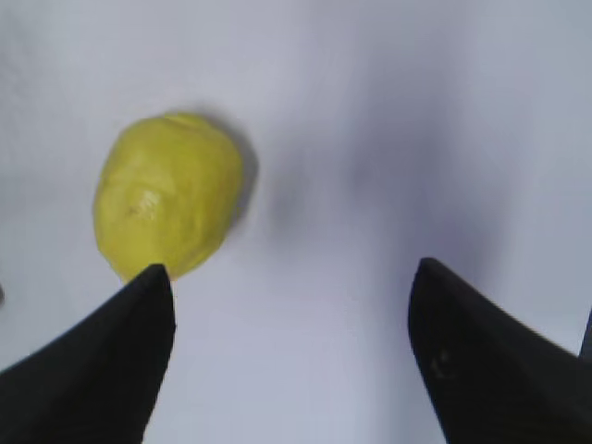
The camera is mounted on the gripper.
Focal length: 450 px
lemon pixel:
167,194
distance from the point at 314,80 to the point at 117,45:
93 mm
